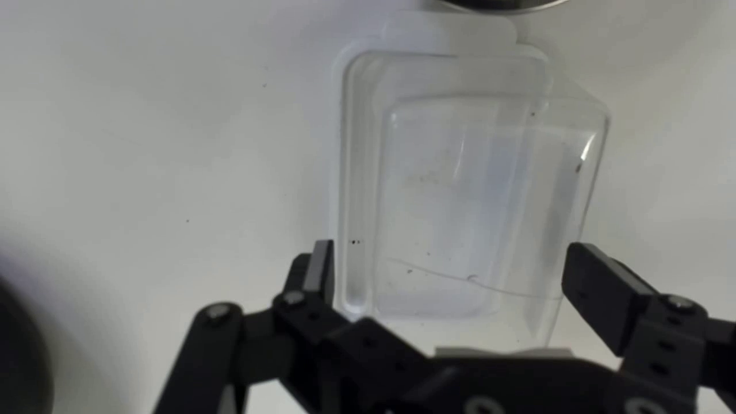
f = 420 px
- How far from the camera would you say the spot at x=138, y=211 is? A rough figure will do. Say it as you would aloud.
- twenty-five centimetres
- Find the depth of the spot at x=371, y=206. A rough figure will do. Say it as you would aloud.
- twenty-four centimetres
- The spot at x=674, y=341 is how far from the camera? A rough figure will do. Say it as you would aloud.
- nine centimetres
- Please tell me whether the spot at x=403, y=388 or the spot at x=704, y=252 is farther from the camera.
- the spot at x=704, y=252
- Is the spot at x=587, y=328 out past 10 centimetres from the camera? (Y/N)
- Y
